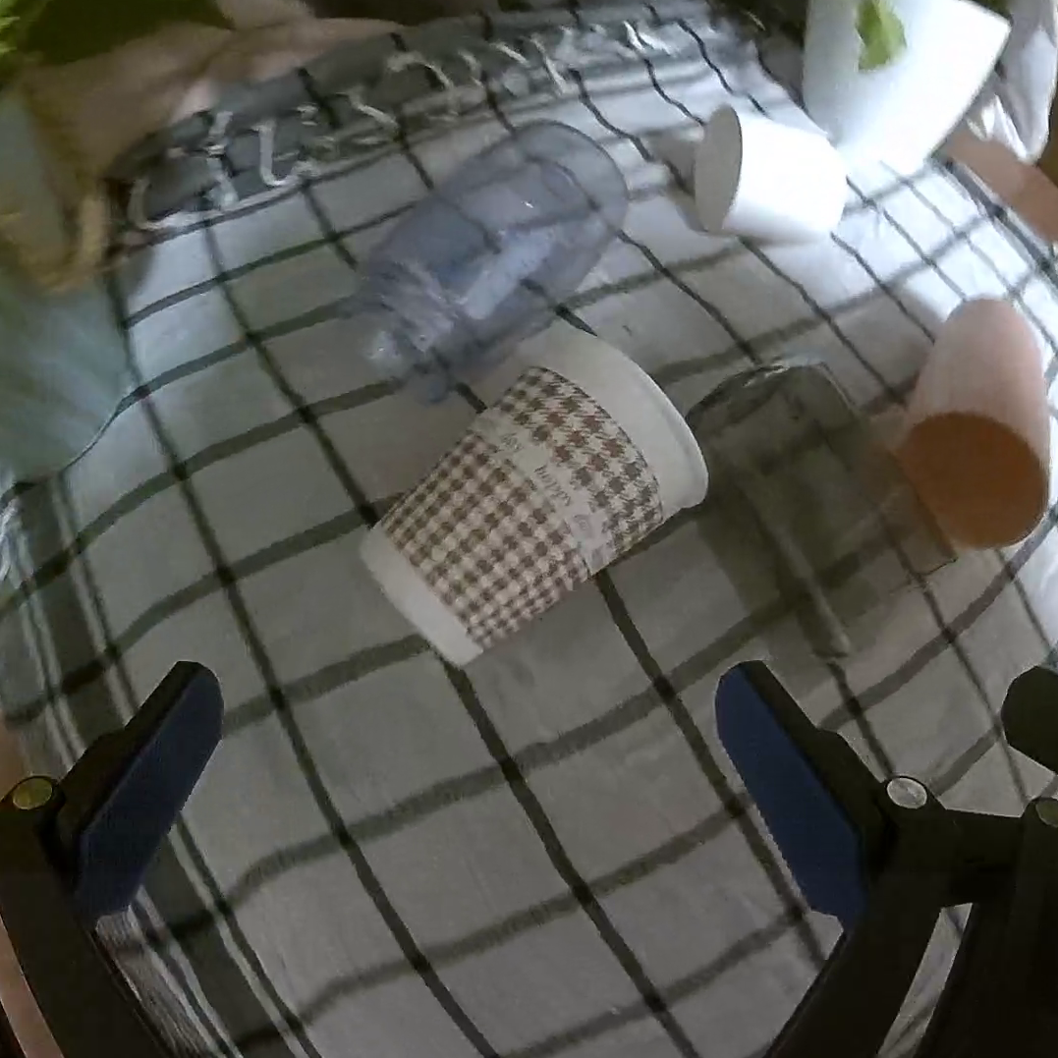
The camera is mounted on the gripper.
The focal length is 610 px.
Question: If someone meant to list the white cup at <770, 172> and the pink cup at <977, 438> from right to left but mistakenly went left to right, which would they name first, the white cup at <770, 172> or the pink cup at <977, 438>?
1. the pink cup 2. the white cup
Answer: 2.

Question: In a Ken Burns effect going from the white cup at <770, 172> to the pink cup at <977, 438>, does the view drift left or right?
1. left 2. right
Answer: 2.

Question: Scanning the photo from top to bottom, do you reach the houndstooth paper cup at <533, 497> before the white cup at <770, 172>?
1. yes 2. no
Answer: 2.

